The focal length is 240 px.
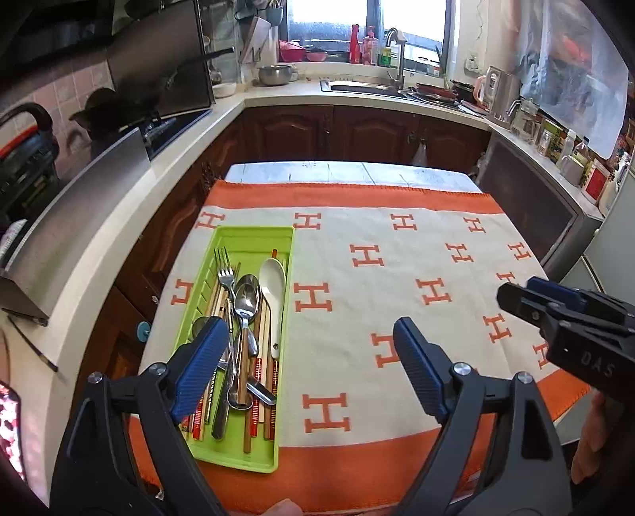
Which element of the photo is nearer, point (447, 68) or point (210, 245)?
point (210, 245)

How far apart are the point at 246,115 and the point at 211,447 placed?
3.270ft

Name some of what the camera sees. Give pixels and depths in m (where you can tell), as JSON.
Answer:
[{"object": "fork", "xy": [225, 273], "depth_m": 0.319}, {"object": "lime-green tray", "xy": [254, 235], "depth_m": 0.344}, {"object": "grey appliance", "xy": [528, 210]}, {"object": "orange-and-cream cloth", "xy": [397, 278], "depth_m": 0.333}, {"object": "white ceramic spoon", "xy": [273, 280], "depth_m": 0.302}]

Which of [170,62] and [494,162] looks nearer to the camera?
[170,62]

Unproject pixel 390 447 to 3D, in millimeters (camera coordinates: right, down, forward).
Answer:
(81, 202, 177)

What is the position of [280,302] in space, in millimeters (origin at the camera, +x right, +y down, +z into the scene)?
(-37, 64, 286)

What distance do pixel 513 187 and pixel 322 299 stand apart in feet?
3.087

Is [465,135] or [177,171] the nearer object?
[177,171]

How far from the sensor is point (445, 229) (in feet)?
1.341

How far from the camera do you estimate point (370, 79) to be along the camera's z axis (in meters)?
1.142

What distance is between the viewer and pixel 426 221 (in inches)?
16.64

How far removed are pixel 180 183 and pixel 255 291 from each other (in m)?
0.321

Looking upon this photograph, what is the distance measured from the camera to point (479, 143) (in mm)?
860

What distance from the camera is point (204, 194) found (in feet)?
1.900

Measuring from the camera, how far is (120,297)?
0.913ft

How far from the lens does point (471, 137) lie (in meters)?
0.848

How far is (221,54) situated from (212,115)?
203 mm

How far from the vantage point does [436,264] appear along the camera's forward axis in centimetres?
35.0
